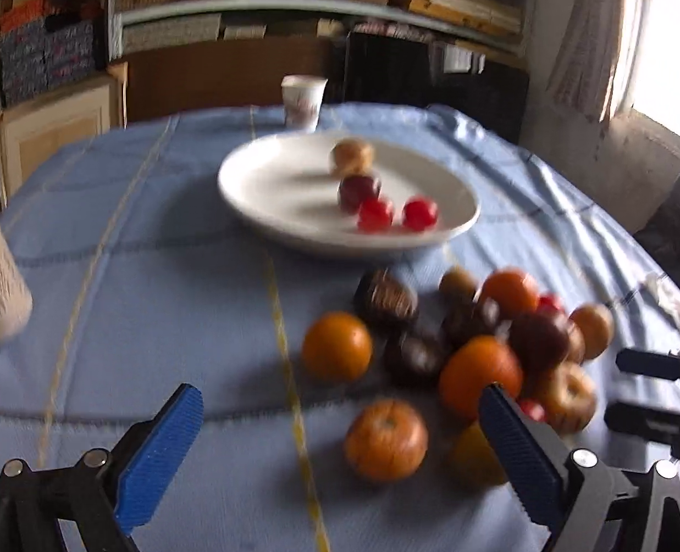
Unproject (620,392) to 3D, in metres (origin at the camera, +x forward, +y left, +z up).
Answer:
(0.186, -0.221, -0.088)

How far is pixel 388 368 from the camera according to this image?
0.624 ft

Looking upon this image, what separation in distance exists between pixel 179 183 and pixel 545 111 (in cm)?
174.3

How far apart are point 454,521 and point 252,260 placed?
22.8 cm

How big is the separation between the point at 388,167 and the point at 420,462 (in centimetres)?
35.2

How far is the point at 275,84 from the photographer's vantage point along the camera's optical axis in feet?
3.844

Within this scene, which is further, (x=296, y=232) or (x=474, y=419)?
(x=296, y=232)

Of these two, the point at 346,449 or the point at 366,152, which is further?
the point at 366,152

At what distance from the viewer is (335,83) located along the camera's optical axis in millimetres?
1230

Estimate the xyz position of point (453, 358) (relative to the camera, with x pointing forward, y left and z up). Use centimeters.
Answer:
(16.9, -6.1, -4.3)

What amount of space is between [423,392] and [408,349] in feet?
0.093

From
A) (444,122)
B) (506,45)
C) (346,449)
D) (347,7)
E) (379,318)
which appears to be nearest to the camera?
(346,449)

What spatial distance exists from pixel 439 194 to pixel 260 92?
1116 millimetres

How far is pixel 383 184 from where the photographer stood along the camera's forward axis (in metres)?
0.382

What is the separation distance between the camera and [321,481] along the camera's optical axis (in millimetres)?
142

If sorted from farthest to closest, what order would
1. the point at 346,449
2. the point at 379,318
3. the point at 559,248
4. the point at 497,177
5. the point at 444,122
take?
the point at 444,122 > the point at 497,177 > the point at 559,248 > the point at 379,318 > the point at 346,449

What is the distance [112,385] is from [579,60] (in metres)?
1.848

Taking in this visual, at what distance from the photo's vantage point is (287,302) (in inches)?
9.17

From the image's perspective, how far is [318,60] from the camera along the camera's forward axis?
115.8 cm

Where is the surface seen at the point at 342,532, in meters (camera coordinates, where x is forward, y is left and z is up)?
(0.122, -0.001, -0.116)

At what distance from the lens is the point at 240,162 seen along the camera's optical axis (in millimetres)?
332

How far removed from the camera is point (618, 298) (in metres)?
0.279

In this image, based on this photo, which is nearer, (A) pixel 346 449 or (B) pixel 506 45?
(A) pixel 346 449
